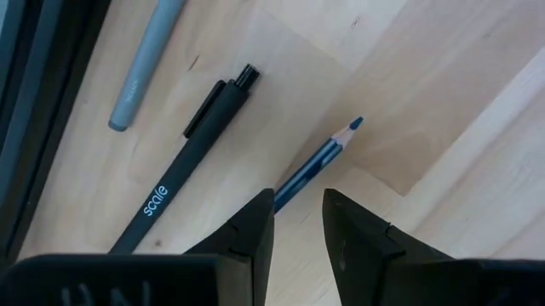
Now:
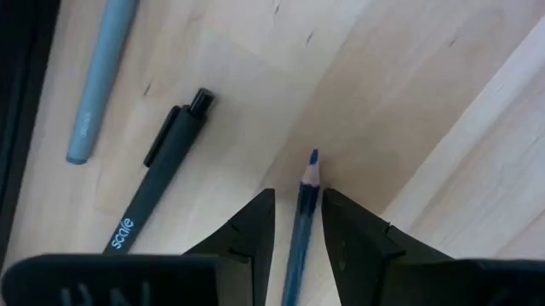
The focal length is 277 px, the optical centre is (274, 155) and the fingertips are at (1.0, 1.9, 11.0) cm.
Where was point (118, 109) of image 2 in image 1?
[164, 79]
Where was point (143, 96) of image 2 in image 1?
[189, 69]
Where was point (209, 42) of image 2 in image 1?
[260, 22]
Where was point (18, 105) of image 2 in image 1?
[70, 67]
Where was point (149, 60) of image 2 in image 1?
[200, 34]
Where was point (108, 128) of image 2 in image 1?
[152, 97]
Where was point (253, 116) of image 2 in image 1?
[294, 94]
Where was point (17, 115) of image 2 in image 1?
[67, 76]
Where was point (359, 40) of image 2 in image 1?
[402, 27]
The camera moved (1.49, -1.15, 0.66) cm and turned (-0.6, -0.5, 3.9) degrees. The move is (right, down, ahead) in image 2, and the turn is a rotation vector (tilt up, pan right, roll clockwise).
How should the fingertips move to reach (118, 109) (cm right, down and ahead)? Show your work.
Match in image 1: (164, 79)
Lens distortion: small
Without the rotation = (164, 79) rotated by (0.6, 0.5, -3.9) degrees = (161, 84)
Shift in x = 161 - 118 = 43 px
Pixels from centre = 161 - 274 = -113 px
Depth = (focal length * move right - pixels from centre * move ahead) / shift = (277 * 1.49 - (-113) * 0.66) / 43 = (412.73 - (-74.58)) / 43 = 487.31 / 43 = 11.3 cm
Right of the camera = (x - centre x) * depth / focal length = (118 - 274) * 11.3 / 277 = -6.4 cm
Down from the camera = (y - centre y) * depth / focal length = (109 - 155) * 11.3 / 277 = -1.9 cm
From the fingertips = (right, down, depth) - fingertips = (-6.4, -1.9, 11.3) - (1.0, 1.9, 11.0) = (-7.4, -3.8, 0.3) cm
Between the fingers? no
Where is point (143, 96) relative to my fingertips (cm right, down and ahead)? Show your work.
Match in image 1: (189, 69)
Lens distortion: small
Without the rotation = (189, 69) rotated by (0.6, 0.5, -3.9) degrees = (186, 72)
Shift in x = 186 - 143 = 43 px
Pixels from centre = 186 - 274 = -88 px
Depth = (focal length * move right - pixels from centre * move ahead) / shift = (277 * 1.49 - (-88) * 0.66) / 43 = (412.73 - (-58.08)) / 43 = 470.81 / 43 = 10.9 cm
Right of the camera = (x - centre x) * depth / focal length = (143 - 274) * 10.9 / 277 = -5.2 cm
Down from the camera = (y - centre y) * depth / focal length = (96 - 155) * 10.9 / 277 = -2.3 cm
From the fingertips = (right, down, depth) - fingertips = (-5.2, -2.3, 10.9) - (1.0, 1.9, 11.0) = (-6.2, -4.2, -0.1) cm
Between the fingers? no
